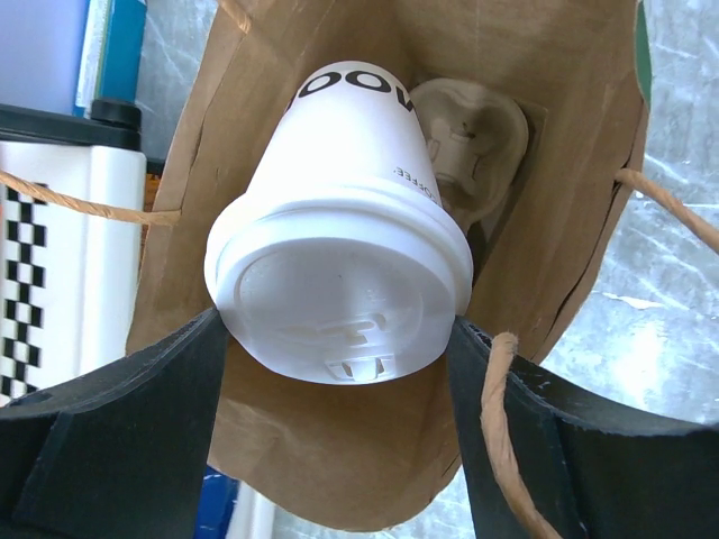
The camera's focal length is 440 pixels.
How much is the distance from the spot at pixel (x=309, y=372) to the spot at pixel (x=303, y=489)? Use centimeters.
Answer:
4 cm
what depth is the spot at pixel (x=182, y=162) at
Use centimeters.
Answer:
17 cm
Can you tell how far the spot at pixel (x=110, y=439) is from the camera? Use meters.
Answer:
0.08 m
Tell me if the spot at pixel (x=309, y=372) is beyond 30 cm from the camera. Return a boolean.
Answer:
false
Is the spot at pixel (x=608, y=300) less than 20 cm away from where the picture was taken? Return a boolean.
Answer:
false
